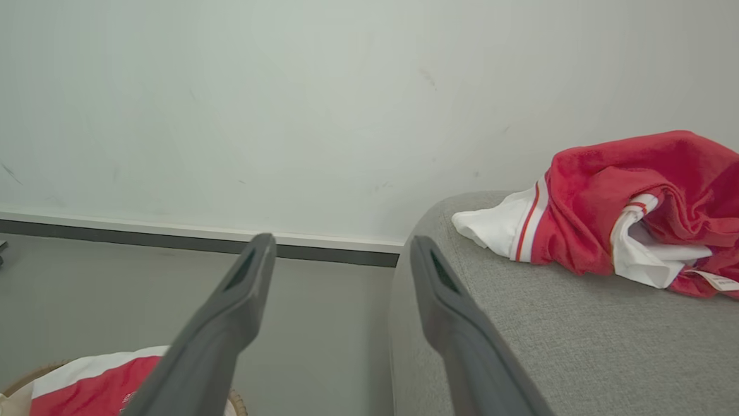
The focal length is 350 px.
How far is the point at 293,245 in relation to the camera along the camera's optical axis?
78.7cm

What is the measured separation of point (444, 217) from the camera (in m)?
0.428

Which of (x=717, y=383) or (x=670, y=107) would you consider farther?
(x=670, y=107)

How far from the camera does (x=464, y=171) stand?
0.701m

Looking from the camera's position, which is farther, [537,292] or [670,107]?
[670,107]

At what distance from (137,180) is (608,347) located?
2.761 ft

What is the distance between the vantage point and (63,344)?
563mm

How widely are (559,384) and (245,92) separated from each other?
626 mm

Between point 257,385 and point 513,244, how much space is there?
469mm

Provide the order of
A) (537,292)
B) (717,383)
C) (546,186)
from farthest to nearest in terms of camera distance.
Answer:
1. (546,186)
2. (537,292)
3. (717,383)

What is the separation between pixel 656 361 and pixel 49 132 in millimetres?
996

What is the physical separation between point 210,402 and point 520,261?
31.2cm

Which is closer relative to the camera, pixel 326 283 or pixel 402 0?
pixel 402 0

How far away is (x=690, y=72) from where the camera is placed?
597 millimetres

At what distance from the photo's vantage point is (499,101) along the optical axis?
630 mm

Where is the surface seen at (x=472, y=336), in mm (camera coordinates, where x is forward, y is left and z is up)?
(73, -22, -27)

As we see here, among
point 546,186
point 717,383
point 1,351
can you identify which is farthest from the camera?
point 1,351

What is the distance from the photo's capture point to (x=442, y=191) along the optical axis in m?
0.720

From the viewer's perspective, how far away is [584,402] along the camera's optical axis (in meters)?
0.213

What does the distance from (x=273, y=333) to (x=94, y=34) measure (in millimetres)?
628

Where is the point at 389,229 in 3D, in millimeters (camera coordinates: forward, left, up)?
(774, -42, -48)

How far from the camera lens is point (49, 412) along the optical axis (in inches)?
13.86

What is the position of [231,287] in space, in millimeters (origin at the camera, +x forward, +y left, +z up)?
(84, 35, -20)
